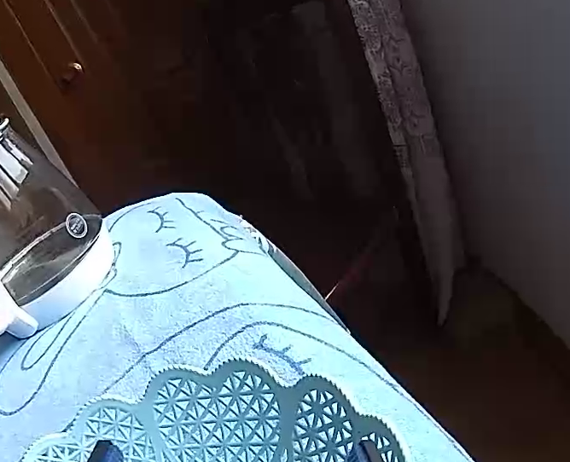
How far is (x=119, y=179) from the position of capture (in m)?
1.91

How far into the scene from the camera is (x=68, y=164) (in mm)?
1846

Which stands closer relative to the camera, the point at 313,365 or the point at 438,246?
the point at 313,365

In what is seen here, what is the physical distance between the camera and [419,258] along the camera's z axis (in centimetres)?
116.7

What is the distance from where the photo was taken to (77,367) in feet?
1.19

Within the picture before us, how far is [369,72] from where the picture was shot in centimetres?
99.8

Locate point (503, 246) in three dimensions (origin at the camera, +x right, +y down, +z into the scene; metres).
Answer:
(0.459, 0.019, 1.035)

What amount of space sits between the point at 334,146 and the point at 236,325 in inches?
34.97

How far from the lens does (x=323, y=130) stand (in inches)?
46.55

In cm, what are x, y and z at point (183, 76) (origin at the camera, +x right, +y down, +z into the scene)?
(-35.0, -56.8, 181.8)

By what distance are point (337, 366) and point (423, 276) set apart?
95.1 cm

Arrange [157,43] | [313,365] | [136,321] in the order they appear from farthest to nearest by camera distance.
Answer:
[157,43] > [136,321] > [313,365]

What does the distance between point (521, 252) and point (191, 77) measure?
4.297ft

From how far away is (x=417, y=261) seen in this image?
117.4 cm

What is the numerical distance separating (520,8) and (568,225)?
1.141ft

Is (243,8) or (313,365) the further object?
(243,8)

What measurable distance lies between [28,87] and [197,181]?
2.415 feet

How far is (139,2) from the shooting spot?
5.536ft

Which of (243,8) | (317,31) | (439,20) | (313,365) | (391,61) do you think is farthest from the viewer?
(243,8)

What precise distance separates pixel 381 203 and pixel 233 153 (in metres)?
0.88

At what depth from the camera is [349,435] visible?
18.6cm

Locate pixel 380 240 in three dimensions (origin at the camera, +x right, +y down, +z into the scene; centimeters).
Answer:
(22.5, 2.0, 123.3)

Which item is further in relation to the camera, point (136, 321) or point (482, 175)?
point (482, 175)
